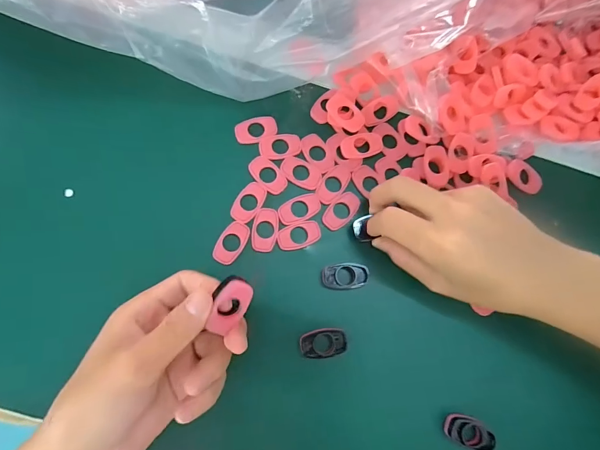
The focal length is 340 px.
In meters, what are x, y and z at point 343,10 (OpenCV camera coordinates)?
(0.031, -0.150, 0.241)

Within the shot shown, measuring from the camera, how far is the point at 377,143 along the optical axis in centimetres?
27.2

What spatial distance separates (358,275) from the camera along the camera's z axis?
25.3 centimetres

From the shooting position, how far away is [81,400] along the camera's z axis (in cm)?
16.8

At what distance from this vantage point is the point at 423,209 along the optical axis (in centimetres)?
21.2

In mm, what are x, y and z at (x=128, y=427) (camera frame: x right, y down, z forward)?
(-90, 106, 180)

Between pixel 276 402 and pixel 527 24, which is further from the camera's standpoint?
pixel 527 24

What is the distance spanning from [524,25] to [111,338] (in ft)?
1.323

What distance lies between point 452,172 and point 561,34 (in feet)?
0.573

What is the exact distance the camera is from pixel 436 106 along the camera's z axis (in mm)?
271

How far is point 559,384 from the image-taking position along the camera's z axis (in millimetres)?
273

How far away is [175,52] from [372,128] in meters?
0.155

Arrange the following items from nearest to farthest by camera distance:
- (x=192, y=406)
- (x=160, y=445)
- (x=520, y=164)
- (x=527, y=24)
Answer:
1. (x=192, y=406)
2. (x=160, y=445)
3. (x=520, y=164)
4. (x=527, y=24)

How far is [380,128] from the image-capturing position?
277mm

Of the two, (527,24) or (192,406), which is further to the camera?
(527,24)

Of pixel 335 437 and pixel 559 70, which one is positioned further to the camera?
pixel 559 70

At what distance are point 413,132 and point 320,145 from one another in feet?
0.251

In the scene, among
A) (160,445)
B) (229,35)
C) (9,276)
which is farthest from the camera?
(9,276)

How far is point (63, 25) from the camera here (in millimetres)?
203

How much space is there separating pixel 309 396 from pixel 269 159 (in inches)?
7.27

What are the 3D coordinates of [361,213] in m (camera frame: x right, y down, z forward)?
(0.047, -0.009, 0.264)

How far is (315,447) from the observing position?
250 mm

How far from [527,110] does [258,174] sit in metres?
0.223
